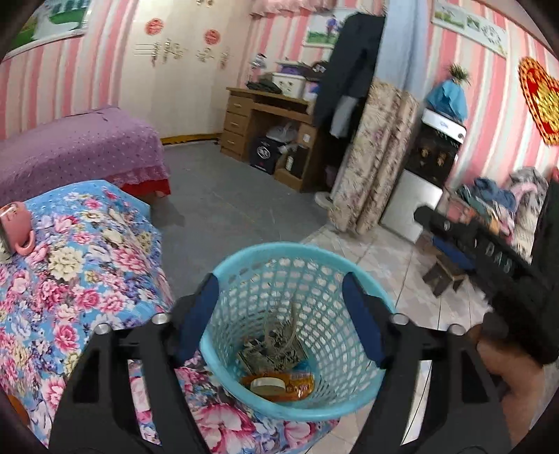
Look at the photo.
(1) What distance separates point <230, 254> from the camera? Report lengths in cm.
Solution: 97.5cm.
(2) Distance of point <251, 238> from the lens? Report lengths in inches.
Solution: 43.8in.
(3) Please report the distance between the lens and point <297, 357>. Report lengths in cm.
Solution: 34.7cm.
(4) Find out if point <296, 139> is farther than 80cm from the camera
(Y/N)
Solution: Y.
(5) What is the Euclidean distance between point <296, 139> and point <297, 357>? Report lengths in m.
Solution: 1.755m.
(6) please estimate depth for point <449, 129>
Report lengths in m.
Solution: 1.039m.
